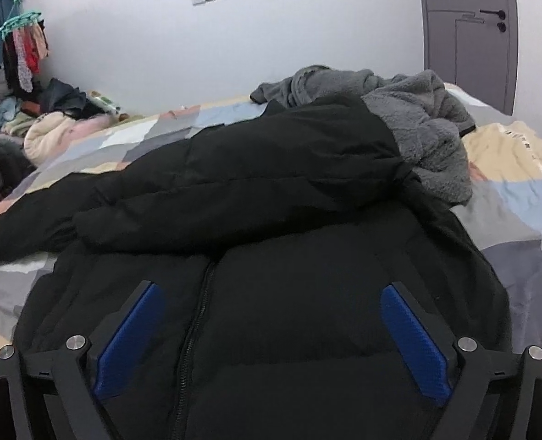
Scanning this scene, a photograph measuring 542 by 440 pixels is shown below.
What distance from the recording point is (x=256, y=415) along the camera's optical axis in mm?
147

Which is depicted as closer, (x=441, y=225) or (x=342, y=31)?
(x=441, y=225)

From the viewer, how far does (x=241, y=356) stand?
183 millimetres

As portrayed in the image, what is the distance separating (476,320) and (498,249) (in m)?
0.149

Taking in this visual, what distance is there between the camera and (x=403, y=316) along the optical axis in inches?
3.65

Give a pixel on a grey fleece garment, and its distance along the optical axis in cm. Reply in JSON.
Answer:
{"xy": [423, 128], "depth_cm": 38.0}

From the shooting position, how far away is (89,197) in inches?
16.36

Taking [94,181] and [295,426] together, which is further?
[94,181]

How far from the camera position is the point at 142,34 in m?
1.436

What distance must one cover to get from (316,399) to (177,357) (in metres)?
0.108

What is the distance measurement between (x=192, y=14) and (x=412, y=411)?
2002 mm

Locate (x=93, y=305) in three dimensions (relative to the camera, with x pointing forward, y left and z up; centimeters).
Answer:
(24.8, 18.8, -9.4)

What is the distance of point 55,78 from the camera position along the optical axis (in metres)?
1.439

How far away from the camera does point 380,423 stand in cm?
13.0

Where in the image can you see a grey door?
[468,0]

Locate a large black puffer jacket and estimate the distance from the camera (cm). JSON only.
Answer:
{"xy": [271, 247], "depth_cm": 28.1}

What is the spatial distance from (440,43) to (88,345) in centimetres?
207.4

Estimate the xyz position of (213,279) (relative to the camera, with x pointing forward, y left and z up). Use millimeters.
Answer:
(266, 55, -58)

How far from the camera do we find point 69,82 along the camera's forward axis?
1538 millimetres

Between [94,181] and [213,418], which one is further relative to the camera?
[94,181]
